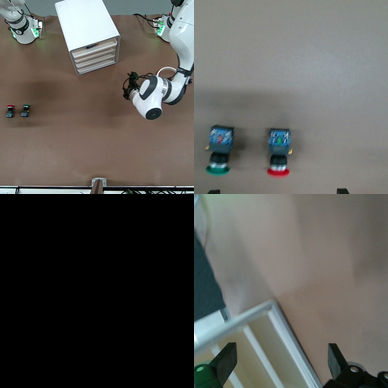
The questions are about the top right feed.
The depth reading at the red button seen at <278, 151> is 32.4 cm.
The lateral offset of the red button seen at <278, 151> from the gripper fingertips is 0.9 cm left.
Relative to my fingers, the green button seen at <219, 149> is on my left.
